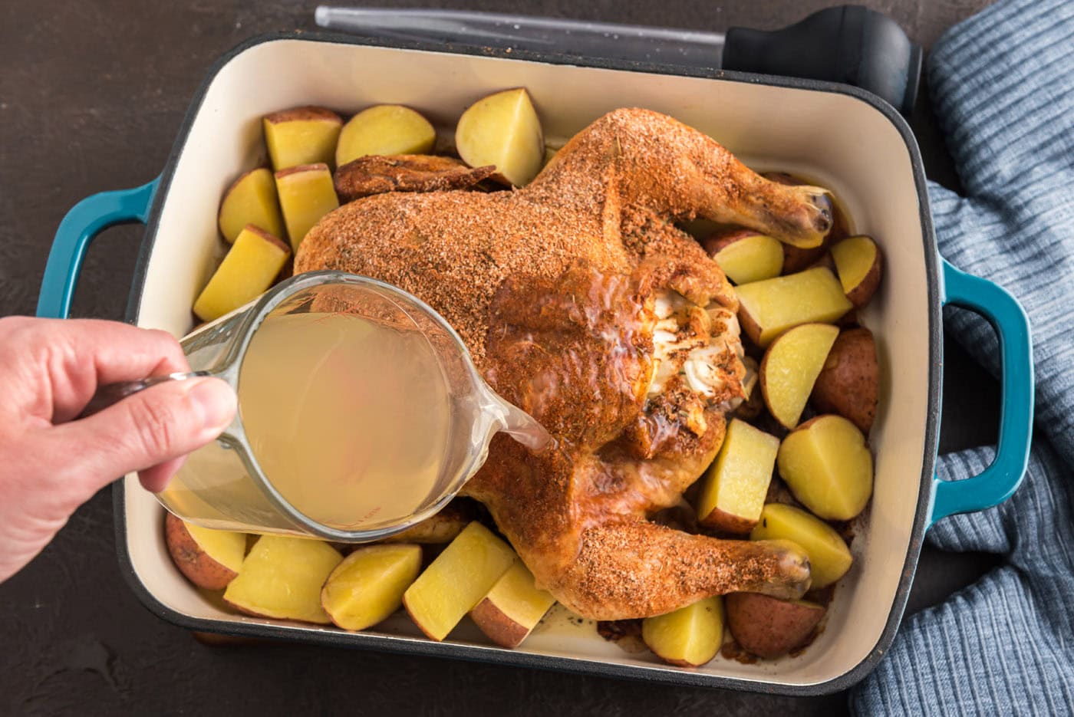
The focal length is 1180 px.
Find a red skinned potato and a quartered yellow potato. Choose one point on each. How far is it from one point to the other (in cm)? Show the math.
Red skinned potato: at (850, 379), depth ≈ 54.5 cm
Quartered yellow potato: at (456, 580), depth ≈ 51.7 cm
Gap across the image ≈ 20.0 cm
Depth gap = 54.5 − 51.7 = 2.8 cm
Distance = √(gap across the image² + depth gap²) = √(20.0² + 2.8²) = 20.2 cm
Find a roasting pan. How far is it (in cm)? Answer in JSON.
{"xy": [564, 107], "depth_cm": 56.6}
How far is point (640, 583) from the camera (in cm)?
48.8
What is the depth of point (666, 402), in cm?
49.1
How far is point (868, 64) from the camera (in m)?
0.561
